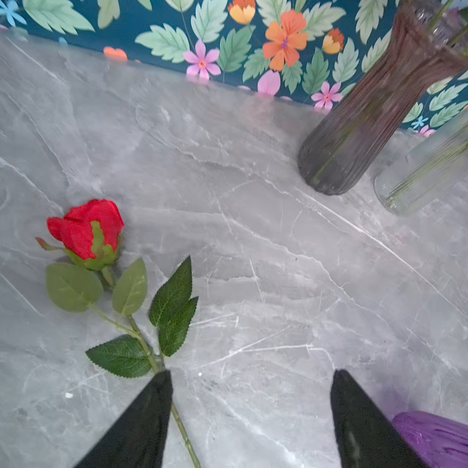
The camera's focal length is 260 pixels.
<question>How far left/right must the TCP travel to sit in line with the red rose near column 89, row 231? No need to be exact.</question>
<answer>left by 14 cm</answer>
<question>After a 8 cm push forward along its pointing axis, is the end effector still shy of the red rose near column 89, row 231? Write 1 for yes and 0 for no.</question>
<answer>1</answer>
